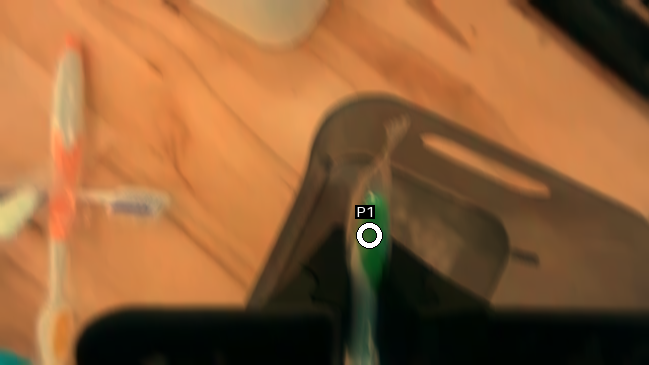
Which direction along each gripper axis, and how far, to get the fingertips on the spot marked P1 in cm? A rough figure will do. right: 0, up: 1 and back: 2
